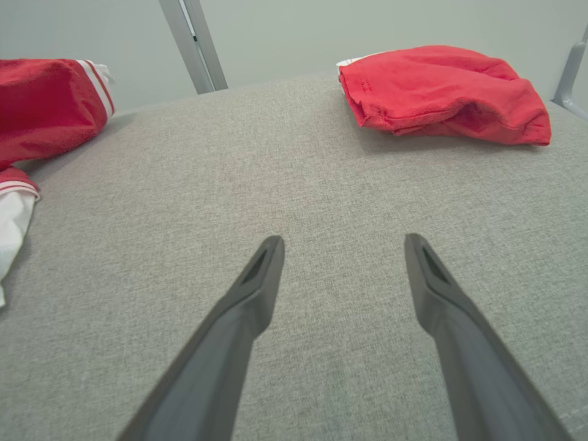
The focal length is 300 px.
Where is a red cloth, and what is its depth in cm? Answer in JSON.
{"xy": [443, 90], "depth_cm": 23.0}
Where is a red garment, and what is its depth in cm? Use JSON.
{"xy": [26, 108], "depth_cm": 27.8}
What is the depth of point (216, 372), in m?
0.062
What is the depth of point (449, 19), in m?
0.715
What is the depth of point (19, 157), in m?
0.273
